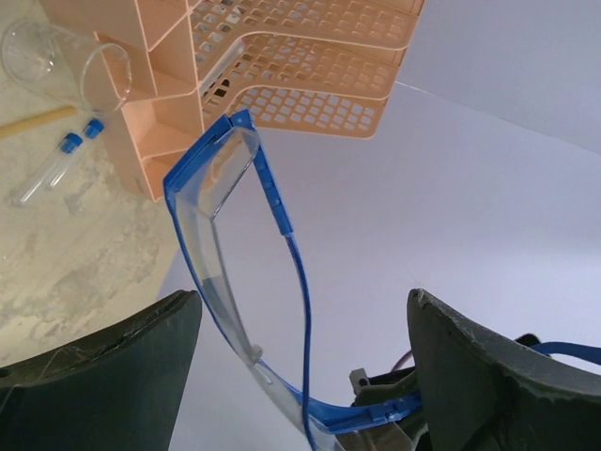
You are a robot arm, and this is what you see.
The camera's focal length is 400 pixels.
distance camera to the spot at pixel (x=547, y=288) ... 0.758 m
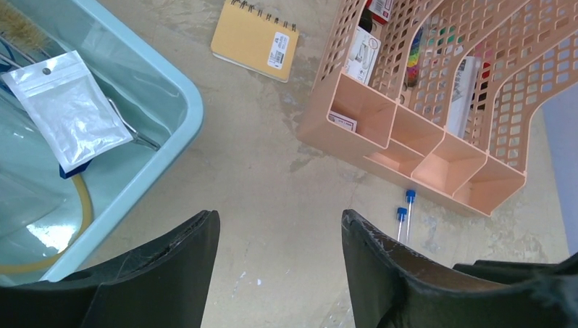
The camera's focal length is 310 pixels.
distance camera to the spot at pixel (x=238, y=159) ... 0.383 m
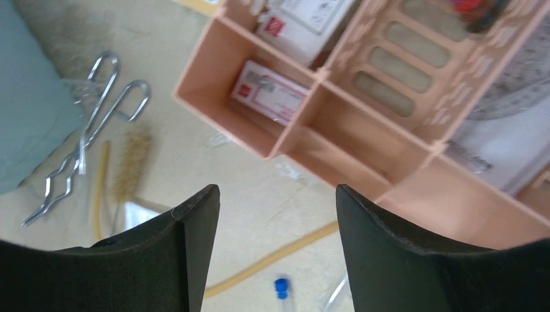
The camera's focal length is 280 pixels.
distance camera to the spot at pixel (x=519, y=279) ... 0.039 m
